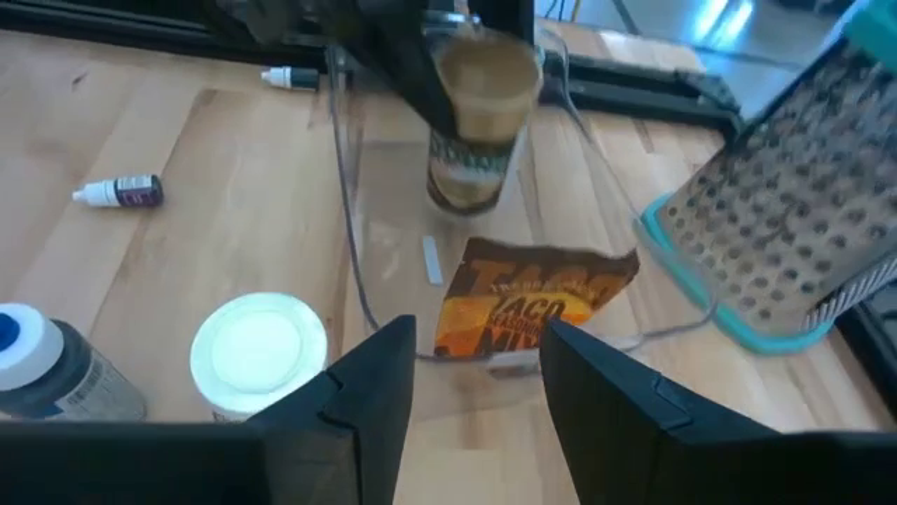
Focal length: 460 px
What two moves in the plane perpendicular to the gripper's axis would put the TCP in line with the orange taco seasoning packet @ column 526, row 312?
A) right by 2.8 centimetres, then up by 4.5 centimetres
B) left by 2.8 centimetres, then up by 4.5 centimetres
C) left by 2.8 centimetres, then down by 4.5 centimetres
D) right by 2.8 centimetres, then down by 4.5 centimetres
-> D) right by 2.8 centimetres, then down by 4.5 centimetres
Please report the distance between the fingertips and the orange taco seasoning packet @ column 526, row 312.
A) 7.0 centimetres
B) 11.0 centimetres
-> B) 11.0 centimetres
